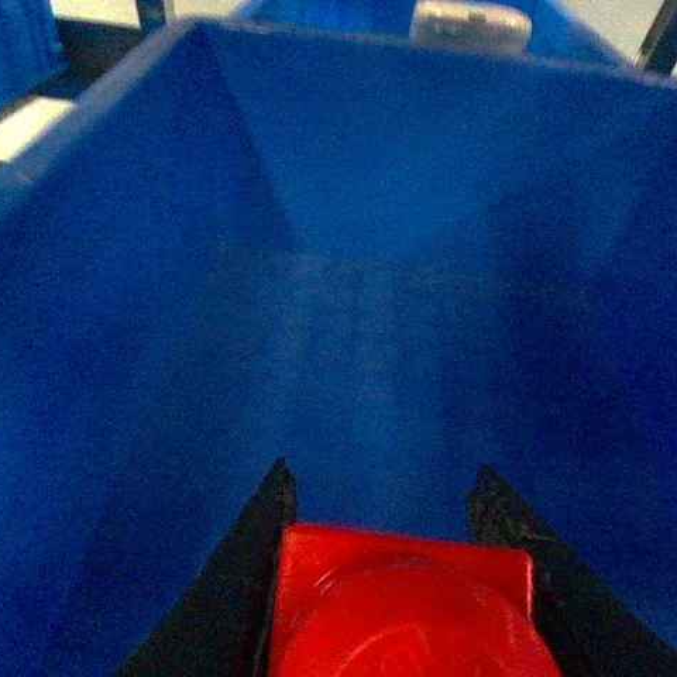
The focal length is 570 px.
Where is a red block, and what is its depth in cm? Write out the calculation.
Pixel: (411, 600)
Opposite edges: (275, 600), (532, 600)
Span in pixels = 532 − 275 = 257 px
Actual span ≈ 3.2 cm
Depth = focal length × actual span ÷ span in pixels = 570 × 3.2 ÷ 257 = 7.1 cm
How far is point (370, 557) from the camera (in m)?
0.076
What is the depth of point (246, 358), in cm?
38.3
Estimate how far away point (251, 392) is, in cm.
36.3
